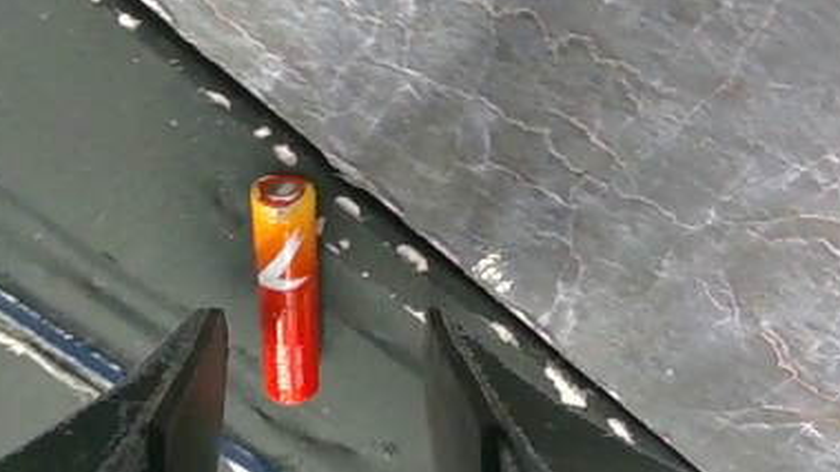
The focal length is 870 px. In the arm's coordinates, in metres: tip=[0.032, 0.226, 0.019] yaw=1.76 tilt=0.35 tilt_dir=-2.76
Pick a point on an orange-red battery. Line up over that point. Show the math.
Orange-red battery: at (282, 200)
Where the gripper would land: (323, 318)
Error right in the image: about -0.005 m
Error up in the image: about 0.024 m
Image right, in the arm's axes = (cos(yaw), sin(yaw)) = (cos(1.76), sin(1.76)) = (-0.188, 0.982)
Image up, in the arm's axes = (-sin(yaw), cos(yaw)) = (-0.982, -0.188)
Move = error right * image right + error up * image up = -0.005 * (-0.188, 0.982) + 0.024 * (-0.982, -0.188) = (-0.023, -0.009) m
Goal = tip + move = (0.032, 0.226) + (-0.023, -0.009) = (0.009, 0.217) m
Length of the move = sqrt((-0.023)^2 + (-0.009)^2) = 0.025 m
Lined up before the move (within 0.02 m)? 0.025 >= 0.02, so no
